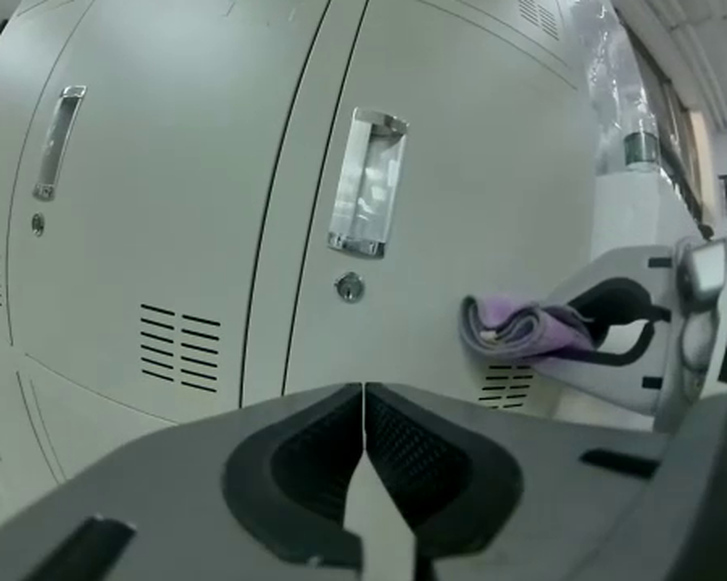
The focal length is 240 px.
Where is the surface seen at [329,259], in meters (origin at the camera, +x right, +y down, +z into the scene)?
(-0.023, -0.021, 0.165)

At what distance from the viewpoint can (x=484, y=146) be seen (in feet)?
0.561

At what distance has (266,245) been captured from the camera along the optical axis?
15.5 centimetres

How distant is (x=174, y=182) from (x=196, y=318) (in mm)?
98

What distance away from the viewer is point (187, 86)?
11.9 cm

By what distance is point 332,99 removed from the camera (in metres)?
0.143

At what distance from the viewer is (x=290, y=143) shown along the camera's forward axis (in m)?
0.144

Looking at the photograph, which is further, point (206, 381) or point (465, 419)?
point (206, 381)

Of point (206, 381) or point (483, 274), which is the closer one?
point (206, 381)

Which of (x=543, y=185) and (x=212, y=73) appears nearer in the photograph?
(x=212, y=73)

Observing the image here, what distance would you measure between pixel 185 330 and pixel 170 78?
7.72 inches

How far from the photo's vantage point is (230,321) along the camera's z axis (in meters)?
0.159

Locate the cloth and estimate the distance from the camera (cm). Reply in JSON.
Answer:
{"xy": [530, 326], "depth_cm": 13.9}

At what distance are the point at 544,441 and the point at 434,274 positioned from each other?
14.0cm

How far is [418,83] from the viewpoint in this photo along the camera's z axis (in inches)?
5.95

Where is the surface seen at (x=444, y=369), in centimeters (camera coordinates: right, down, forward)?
(6.8, 6.8, 19.9)

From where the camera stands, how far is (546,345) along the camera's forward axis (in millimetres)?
134

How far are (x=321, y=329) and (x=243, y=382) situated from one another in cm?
7.3
